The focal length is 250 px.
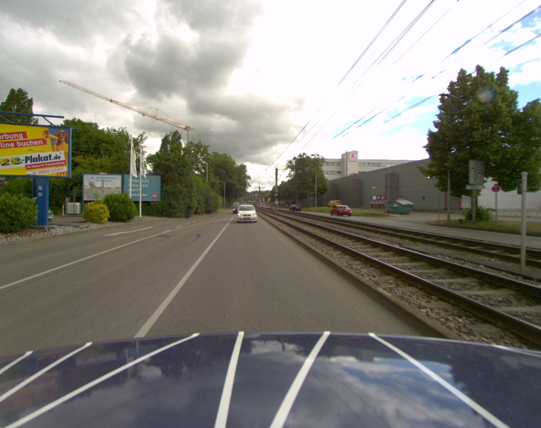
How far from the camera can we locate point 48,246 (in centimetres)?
920

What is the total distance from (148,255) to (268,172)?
35.6 metres

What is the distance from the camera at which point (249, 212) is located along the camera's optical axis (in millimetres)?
21962

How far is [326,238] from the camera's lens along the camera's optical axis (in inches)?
498

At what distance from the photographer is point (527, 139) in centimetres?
1883

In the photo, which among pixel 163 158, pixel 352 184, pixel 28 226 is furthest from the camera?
pixel 352 184

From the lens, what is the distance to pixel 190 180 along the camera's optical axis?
90.9ft

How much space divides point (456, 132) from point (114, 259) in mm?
23966

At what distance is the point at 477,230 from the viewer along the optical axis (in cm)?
1881

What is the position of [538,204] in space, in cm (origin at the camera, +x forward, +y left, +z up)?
(4417, -4044, 160)

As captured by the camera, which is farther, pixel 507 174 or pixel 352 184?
pixel 352 184

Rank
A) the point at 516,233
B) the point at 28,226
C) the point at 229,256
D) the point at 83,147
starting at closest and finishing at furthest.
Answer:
the point at 229,256, the point at 28,226, the point at 516,233, the point at 83,147

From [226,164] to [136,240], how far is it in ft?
220

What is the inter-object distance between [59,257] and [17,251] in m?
2.23

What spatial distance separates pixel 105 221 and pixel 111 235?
3.43 m

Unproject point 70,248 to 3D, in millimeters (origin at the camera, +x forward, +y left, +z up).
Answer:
(9009, 7776, -1340)

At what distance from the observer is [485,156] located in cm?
1922

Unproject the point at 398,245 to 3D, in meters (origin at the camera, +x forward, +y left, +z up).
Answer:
(10.08, -4.61, -1.14)

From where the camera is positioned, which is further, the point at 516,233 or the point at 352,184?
the point at 352,184

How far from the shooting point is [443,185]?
74.5ft

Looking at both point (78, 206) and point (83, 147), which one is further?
point (83, 147)

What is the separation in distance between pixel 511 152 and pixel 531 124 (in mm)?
2417

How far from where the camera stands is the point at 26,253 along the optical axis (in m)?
7.82
